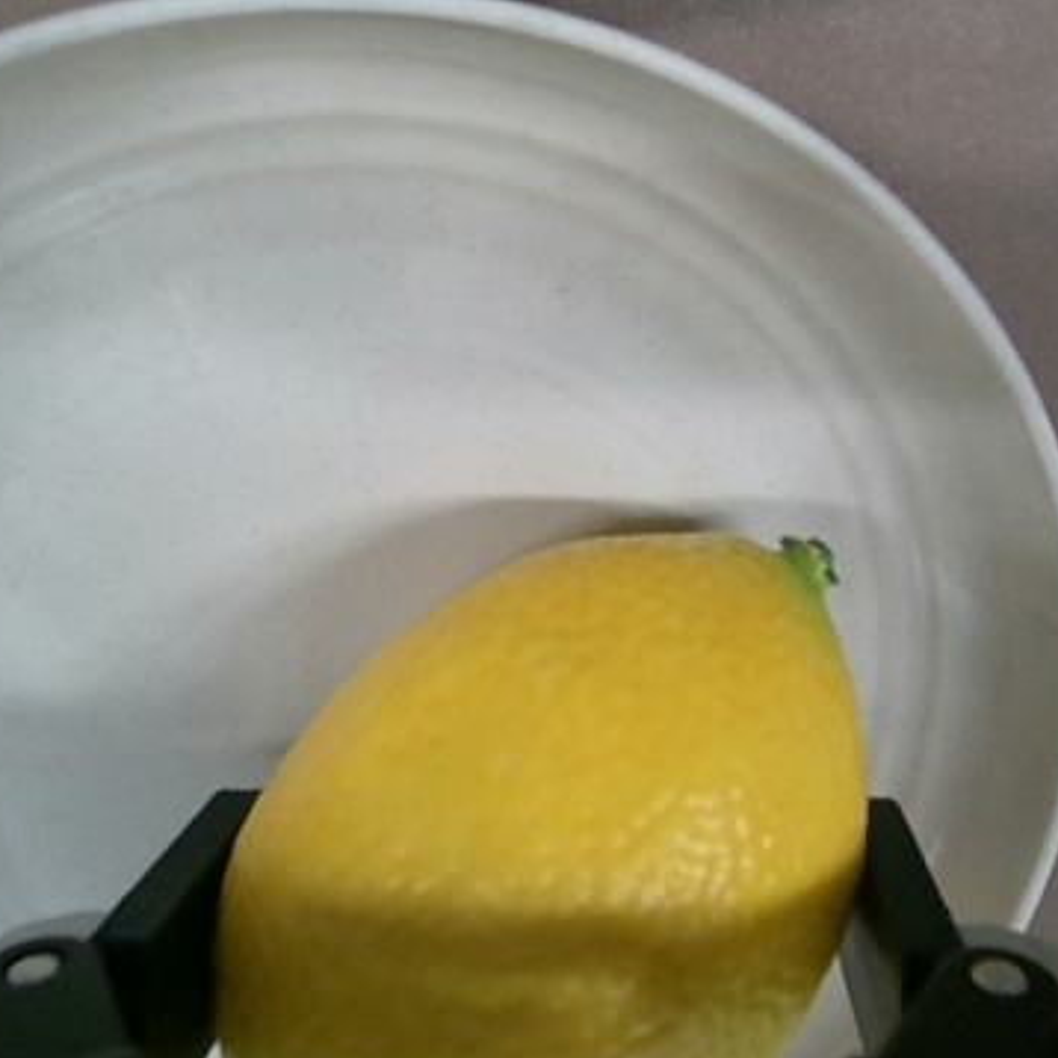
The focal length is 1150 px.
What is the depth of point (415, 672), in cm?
13.6
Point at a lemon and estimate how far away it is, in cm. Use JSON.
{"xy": [542, 873], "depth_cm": 11.9}
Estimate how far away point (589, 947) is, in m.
0.117
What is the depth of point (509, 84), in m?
0.135
